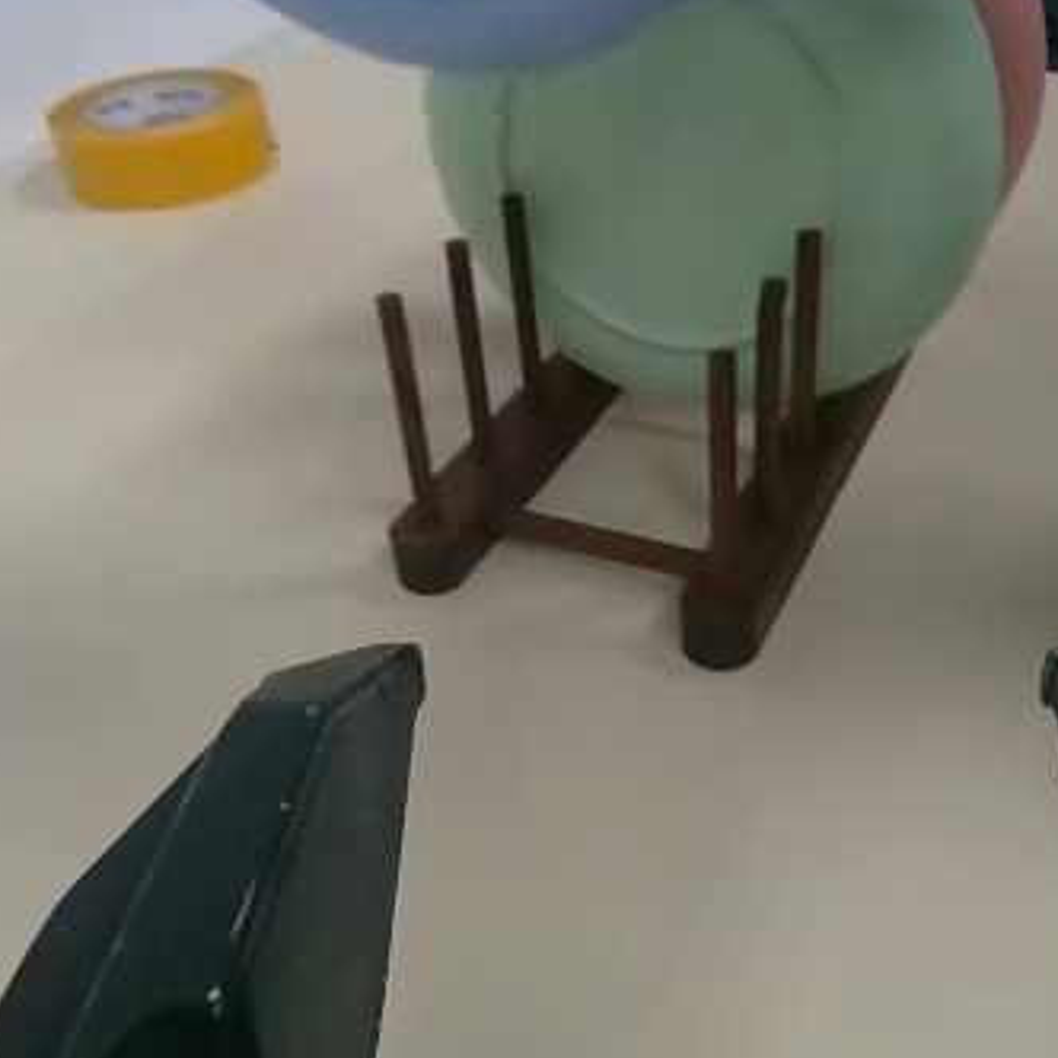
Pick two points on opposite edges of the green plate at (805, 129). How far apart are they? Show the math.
Physical size: about 14.3 cm
Opposite edges: (539, 299), (977, 20)
Apparent size = sqrt((977 - 539)^2 + (299 - 20)^2) = 519 px
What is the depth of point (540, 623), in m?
0.344
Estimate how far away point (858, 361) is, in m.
0.362
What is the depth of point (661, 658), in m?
0.332
